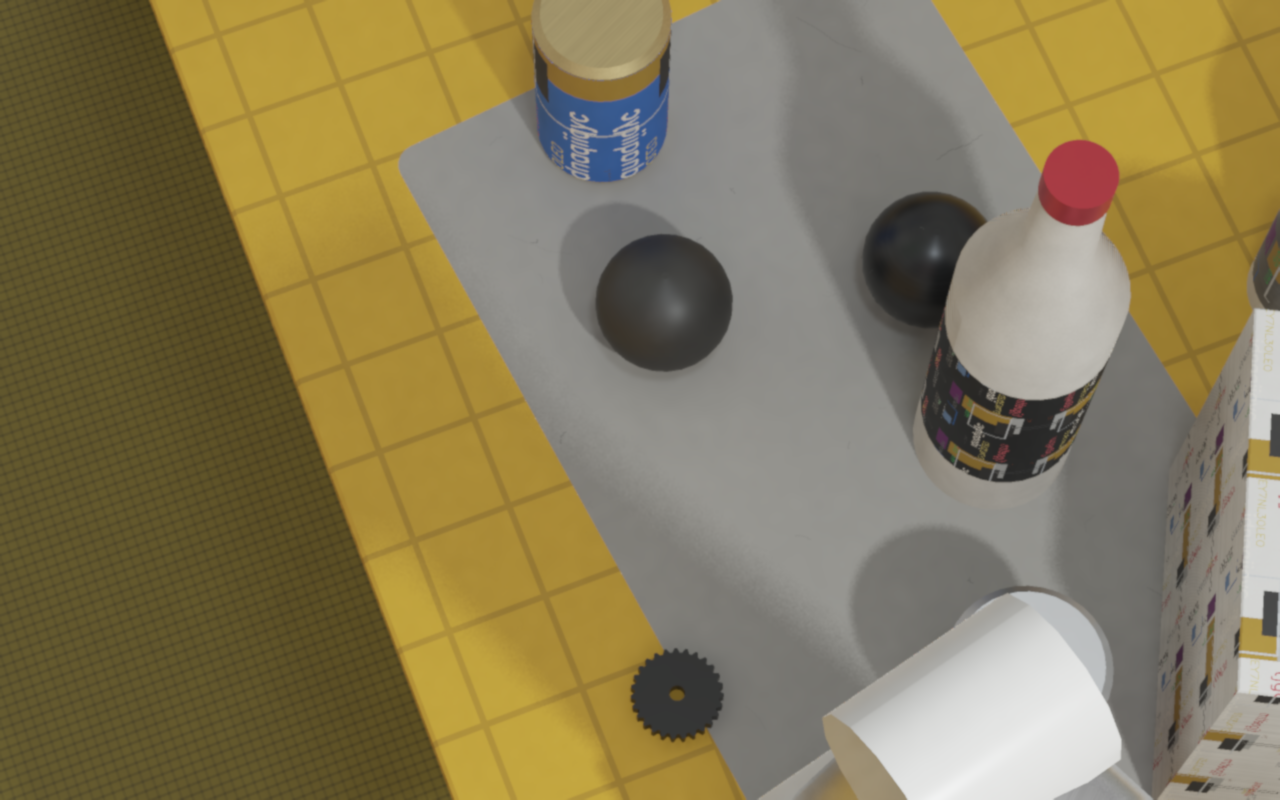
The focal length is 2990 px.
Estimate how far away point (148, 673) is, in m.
2.395
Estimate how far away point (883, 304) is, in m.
1.449
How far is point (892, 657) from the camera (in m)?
1.421
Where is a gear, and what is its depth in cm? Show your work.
Position in the image: (670, 710)
Edge pixels: (631, 691), (722, 700)
Size in the image = sqrt((722 - 631)^2 + (700 - 691)^2) = 91 px
Real size: about 4.3 cm
Distance from the camera = focal length * real size / size in the image = 2990 * 4.3 / 91 = 141.3 cm
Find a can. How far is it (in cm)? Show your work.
Position in the image: (602, 84)
Edge pixels: (535, 91), (668, 91)
Size in the image = 668 - 535 = 133 px
Real size: about 6.4 cm
Distance from the camera = focal length * real size / size in the image = 2990 * 6.4 / 133 = 143.9 cm
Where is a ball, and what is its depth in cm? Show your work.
Position in the image: (917, 254)
Edge pixels: (887, 313), (943, 193)
Size in the image = sqrt((943 - 887)^2 + (313 - 193)^2) = 132 px
Real size: about 6.3 cm
Distance from the camera = focal length * real size / size in the image = 2990 * 6.3 / 132 = 142.7 cm
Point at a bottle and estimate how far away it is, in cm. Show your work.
Position in the image: (1025, 337)
Edge pixels: (949, 291), (1109, 355)
Size in the image = sqrt((1109 - 949)^2 + (355 - 291)^2) = 172 px
Real size: about 7.4 cm
Distance from the camera = focal length * real size / size in the image = 2990 * 7.4 / 172 = 128.6 cm
